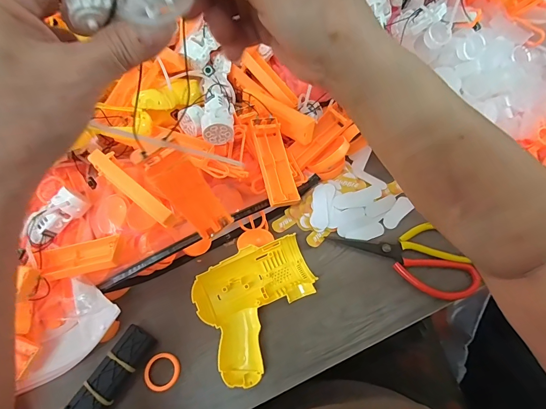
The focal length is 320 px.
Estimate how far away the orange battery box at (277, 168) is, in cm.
37.7
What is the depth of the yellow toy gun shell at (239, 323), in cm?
35.1
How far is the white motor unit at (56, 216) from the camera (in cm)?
35.3
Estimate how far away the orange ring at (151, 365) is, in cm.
33.4
